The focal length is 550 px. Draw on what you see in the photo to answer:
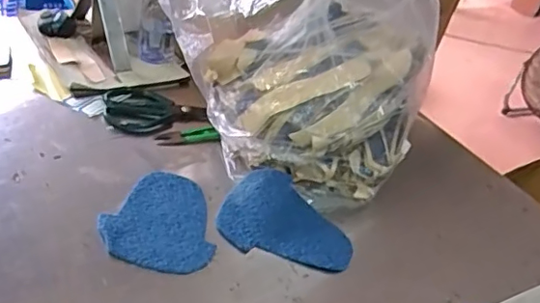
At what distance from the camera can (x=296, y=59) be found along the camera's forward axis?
704 millimetres

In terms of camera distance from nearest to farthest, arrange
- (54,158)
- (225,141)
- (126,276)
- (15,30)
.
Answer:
(126,276) → (54,158) → (225,141) → (15,30)

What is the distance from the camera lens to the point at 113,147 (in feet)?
2.357

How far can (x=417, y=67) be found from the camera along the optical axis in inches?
28.85

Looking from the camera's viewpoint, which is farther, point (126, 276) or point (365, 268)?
point (365, 268)

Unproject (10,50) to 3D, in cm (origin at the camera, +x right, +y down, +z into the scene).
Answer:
(-42.5, -16.9, 85.1)

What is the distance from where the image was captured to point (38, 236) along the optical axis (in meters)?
0.541

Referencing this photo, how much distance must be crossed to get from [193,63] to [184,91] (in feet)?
0.652

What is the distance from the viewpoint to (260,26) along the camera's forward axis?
73.8 centimetres

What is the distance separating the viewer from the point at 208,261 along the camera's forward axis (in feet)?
1.905

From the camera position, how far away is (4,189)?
59.4cm

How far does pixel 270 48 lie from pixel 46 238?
356 mm

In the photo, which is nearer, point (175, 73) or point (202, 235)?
point (202, 235)

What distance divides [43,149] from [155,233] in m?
0.206

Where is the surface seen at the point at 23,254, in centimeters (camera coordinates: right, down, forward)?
(-25.0, 10.5, 51.8)

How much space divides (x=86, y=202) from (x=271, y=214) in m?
0.220

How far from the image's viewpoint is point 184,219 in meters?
0.622

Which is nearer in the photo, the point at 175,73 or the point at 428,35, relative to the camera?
the point at 428,35

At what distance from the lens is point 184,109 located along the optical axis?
32.03 inches

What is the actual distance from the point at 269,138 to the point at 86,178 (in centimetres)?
23.4

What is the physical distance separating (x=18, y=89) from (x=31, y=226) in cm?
31.3

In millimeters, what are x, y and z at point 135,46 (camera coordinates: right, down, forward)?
(-244, -191, 980)

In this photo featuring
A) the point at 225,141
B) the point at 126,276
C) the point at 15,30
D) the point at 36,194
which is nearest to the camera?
the point at 126,276
